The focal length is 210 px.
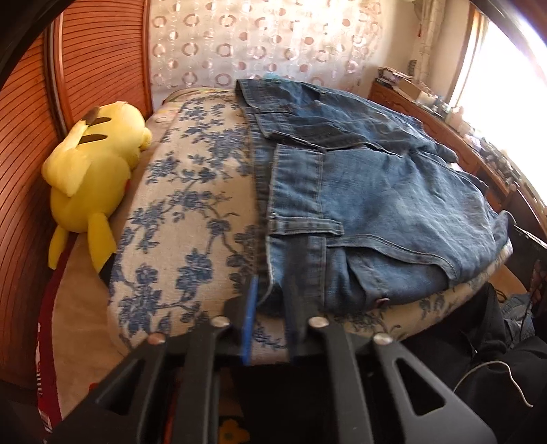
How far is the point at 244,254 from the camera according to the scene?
150 mm

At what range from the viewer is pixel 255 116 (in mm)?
289

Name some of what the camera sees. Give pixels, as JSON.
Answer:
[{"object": "slatted wooden wardrobe", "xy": [27, 171]}, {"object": "yellow plush toy", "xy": [92, 164]}]

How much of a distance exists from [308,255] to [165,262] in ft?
0.33

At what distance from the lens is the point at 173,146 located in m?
0.23

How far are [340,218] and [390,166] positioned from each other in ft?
0.48

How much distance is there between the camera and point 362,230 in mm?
153

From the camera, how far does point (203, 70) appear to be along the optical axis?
151.5 centimetres

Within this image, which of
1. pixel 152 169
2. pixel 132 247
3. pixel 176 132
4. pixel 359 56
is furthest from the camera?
pixel 359 56

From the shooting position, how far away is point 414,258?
0.14 m

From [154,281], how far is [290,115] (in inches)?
11.53

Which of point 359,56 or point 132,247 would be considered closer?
point 132,247

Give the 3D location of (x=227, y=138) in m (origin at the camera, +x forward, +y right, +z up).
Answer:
(0.249, -0.057, 0.113)

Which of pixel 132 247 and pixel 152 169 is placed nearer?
pixel 132 247

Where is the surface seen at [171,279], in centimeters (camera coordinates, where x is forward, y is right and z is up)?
(12.8, -6.8, -3.6)

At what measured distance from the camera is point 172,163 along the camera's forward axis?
0.669 ft

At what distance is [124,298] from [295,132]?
0.902 ft

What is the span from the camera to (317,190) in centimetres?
18.1
